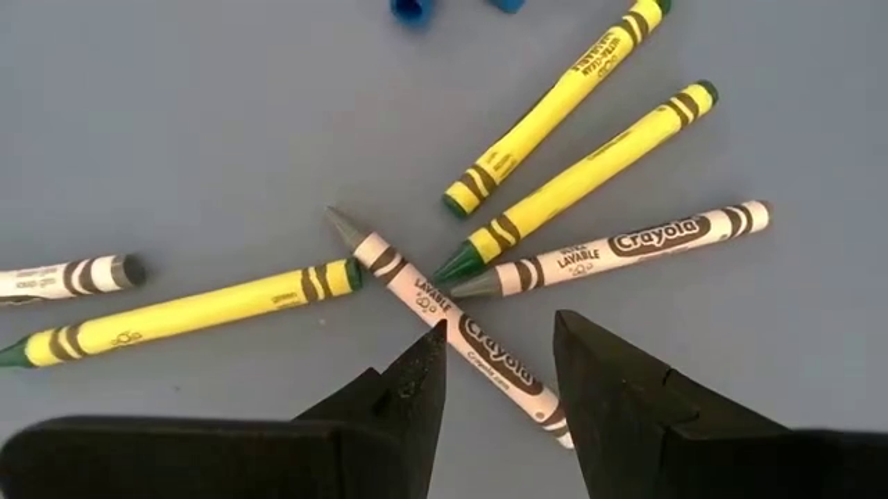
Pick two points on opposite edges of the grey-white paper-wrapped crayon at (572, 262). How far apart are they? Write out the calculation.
True size ≈ 9.1 cm
Opposite edges: (451, 293), (770, 212)
Apparent size = sqrt((770 - 451)^2 + (293 - 212)^2) = 329 px
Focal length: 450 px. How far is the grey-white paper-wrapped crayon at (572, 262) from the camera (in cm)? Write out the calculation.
Depth = focal length * true size / apparent size = 450 * 9.1 / 329 = 12.4 cm
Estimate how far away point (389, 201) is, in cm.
12.0
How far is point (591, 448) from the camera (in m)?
0.081
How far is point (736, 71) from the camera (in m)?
0.131
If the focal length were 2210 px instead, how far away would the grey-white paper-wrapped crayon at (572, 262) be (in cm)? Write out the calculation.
Depth = focal length * true size / apparent size = 2210 * 9.1 / 329 = 61.1 cm
